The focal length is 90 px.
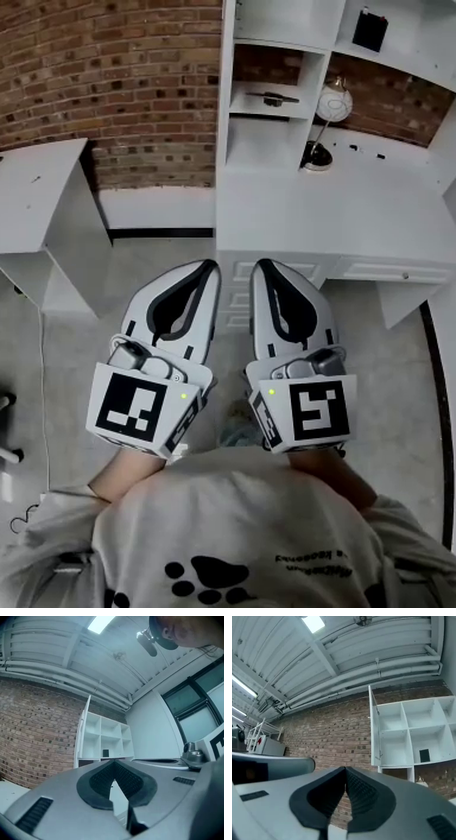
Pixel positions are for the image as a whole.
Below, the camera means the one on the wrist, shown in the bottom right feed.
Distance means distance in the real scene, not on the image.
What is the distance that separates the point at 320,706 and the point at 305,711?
1.619ft

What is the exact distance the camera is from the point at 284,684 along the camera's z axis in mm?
1937

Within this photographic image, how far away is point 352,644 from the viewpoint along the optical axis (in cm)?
106.4

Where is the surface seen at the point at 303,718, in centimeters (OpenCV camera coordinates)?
(-101.9, -24.3, 208.6)

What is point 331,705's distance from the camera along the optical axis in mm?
1786

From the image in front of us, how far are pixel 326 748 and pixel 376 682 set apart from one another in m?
1.369

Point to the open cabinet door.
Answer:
(375, 731)

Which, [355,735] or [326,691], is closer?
[355,735]

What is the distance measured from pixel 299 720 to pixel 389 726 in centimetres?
205.7

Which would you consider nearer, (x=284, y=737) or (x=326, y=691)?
(x=326, y=691)

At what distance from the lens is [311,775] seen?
0.078 meters

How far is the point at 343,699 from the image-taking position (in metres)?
1.702

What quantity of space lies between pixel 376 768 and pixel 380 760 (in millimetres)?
346

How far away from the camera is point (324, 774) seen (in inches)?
3.33

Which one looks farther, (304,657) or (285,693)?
(285,693)

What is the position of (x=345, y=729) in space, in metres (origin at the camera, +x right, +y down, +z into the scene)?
(0.018, 0.018, 1.381)

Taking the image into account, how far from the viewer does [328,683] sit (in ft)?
4.651

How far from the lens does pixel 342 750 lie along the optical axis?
124.3 cm
